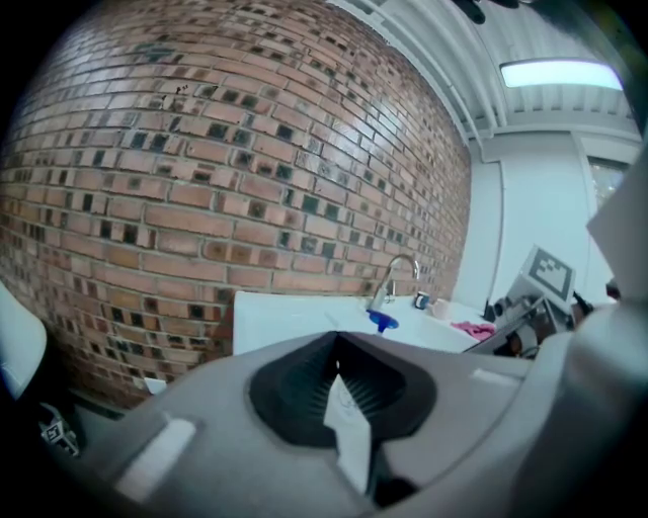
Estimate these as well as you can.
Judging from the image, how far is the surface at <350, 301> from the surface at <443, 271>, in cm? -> ~98.9 centimetres
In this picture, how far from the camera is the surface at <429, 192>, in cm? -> ~77.2 centimetres
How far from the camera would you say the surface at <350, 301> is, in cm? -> ~57.2 centimetres
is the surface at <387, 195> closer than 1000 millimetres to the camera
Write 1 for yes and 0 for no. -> 1
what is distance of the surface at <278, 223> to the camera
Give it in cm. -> ~40.6 centimetres
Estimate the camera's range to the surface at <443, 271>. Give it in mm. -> ~1081 millimetres
